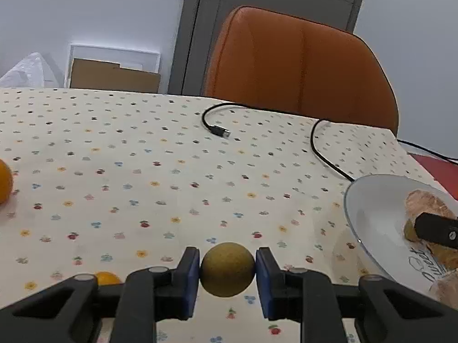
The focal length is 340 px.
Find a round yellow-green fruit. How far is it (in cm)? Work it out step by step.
Pixel: (229, 266)
Opposite edges: (227, 242), (227, 297)
Apparent size = 297 − 242 = 55 px
Real size ≈ 2.3 cm
Distance from the camera = focal length × real size ÷ apparent size = 340 × 2.3 ÷ 55 = 14.2 cm
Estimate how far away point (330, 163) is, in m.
0.40
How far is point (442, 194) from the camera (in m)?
0.33
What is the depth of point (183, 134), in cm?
39.9
